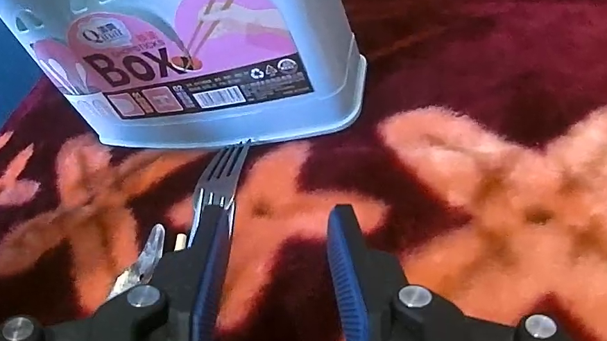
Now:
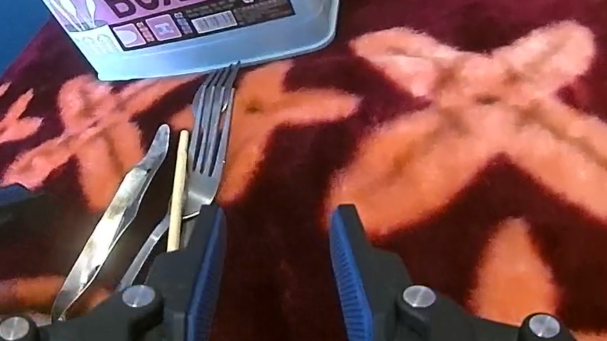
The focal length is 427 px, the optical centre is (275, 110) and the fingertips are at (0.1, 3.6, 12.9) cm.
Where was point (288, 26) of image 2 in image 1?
[305, 103]
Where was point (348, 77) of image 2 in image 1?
[373, 178]
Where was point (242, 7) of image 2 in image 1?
[251, 83]
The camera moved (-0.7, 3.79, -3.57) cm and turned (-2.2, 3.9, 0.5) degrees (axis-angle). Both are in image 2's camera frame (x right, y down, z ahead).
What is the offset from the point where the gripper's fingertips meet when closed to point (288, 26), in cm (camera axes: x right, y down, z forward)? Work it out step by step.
Match in image 1: (305, 103)
Lens distortion: small
Corrected for the turn = (305, 103) rotated by (2.2, -3.9, -0.5) degrees = (276, 86)
Parallax in y = 86 - 26 = 60 px
Pixels from centre = 86 - 110 = -24 px
Depth = (focal length × move down - pixels from centre × move ahead) / parallax = (427 × 3.79 - (-24) × (-3.57)) / 60 = (1618.33 - 85.68) / 60 = 1532.65 / 60 = 25.5 cm
Right of the camera = (x - centre x) × depth / focal length = (288 - 275) × 25.5 / 427 = 0.8 cm
Down from the camera = (y - centre y) × depth / focal length = (26 - 110) × 25.5 / 427 = -5.0 cm
Offset = (right, down, depth) - fingertips = (0.8, -5.0, 25.5) - (0.1, 3.6, 12.9) = (0.7, -8.6, 12.6) cm
Between the fingers? no
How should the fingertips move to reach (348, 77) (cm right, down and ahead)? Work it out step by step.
Match in image 1: (373, 178)
Lens distortion: small
Corrected for the turn = (373, 178) rotated by (2.2, -3.9, -0.5) degrees = (343, 160)
Parallax in y = 160 - 77 = 83 px
Pixels from centre = 160 - 110 = 50 px
Depth = (focal length × move down - pixels from centre × move ahead) / parallax = (427 × 3.79 - 50 × (-3.57)) / 83 = (1618.33 - (-178.5)) / 83 = 1796.83 / 83 = 21.6 cm
Right of the camera = (x - centre x) × depth / focal length = (348 - 275) × 21.6 / 427 = 3.7 cm
Down from the camera = (y - centre y) × depth / focal length = (77 - 110) × 21.6 / 427 = -1.7 cm
Offset = (right, down, depth) - fingertips = (3.7, -1.7, 21.6) - (0.1, 3.6, 12.9) = (3.6, -5.3, 8.7) cm
Between the fingers? no
